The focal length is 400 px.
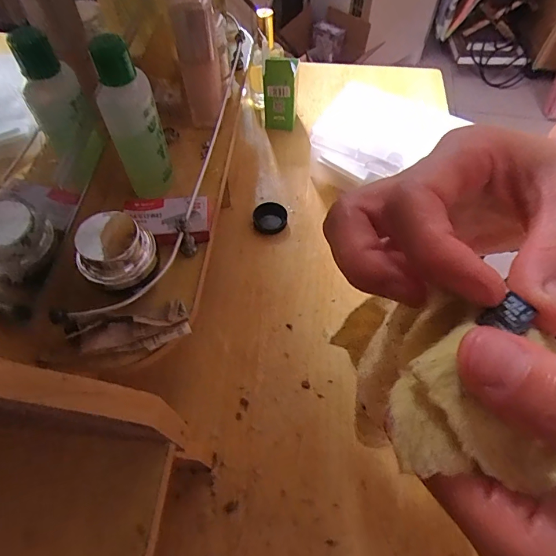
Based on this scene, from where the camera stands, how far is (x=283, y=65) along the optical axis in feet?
1.538

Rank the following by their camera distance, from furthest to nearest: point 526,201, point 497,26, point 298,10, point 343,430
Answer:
point 497,26 > point 298,10 > point 343,430 > point 526,201

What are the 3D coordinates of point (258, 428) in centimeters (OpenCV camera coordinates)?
(-1.7, 13.2, 34.8)

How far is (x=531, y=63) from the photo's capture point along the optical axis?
1.598 metres

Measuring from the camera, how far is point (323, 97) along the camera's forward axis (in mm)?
581

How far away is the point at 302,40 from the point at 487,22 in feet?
2.633

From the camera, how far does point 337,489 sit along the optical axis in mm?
323

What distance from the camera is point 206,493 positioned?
1.053ft

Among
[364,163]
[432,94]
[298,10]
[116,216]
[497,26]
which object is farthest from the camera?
[497,26]

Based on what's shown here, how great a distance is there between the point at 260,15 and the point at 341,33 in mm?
1060

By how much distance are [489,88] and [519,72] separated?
11.9cm

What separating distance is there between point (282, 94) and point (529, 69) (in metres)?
1.629

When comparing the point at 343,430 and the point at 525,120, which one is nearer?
the point at 343,430

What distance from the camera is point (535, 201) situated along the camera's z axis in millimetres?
136

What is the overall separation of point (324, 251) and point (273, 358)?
0.137m

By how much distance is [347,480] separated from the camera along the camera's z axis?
327 mm

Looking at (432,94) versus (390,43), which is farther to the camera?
(390,43)

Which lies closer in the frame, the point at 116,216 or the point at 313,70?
the point at 116,216

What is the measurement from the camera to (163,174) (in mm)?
341

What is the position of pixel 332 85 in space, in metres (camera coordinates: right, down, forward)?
(0.081, -0.288, 0.592)

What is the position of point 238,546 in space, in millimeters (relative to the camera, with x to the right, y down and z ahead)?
(-30, 207, 304)

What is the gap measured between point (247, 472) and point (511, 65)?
6.335 ft

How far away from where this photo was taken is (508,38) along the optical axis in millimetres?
1598
